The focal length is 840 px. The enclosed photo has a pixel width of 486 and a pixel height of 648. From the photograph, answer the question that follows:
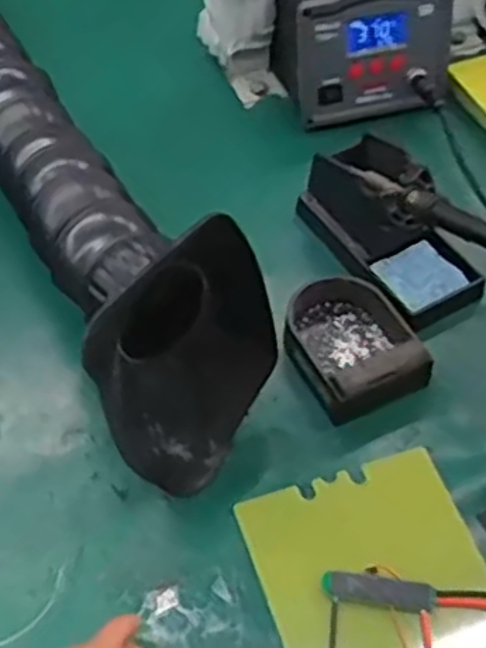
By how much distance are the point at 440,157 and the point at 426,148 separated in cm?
1.6

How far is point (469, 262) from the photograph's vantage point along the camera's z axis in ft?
2.134

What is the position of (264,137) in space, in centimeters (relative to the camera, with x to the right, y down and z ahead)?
(1.8, -17.0, 78.8)

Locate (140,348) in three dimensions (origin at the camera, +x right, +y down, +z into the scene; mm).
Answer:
(-65, 16, 523)

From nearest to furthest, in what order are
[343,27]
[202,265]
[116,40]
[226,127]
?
[202,265]
[343,27]
[226,127]
[116,40]

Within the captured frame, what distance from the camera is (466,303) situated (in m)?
0.660

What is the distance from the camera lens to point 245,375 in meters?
0.556

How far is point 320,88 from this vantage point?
76.8 cm

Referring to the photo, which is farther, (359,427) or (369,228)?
(369,228)

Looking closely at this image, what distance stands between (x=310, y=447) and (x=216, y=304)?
122 millimetres

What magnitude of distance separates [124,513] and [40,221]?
20.2 centimetres

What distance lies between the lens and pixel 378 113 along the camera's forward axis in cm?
77.8

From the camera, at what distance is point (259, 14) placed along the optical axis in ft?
2.595

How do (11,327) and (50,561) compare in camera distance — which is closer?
(50,561)

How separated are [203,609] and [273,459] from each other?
0.113 meters

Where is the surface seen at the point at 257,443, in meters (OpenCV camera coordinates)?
(0.010, 0.082, 0.574)

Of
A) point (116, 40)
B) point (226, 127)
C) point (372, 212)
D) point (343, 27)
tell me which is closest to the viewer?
point (372, 212)

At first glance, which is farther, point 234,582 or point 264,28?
point 264,28

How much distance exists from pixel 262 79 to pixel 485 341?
0.357 meters

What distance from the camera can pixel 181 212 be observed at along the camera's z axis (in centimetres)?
81.0

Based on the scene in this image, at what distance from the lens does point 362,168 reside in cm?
67.0

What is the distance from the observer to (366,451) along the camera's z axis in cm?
57.7

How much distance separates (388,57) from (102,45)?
1.019ft
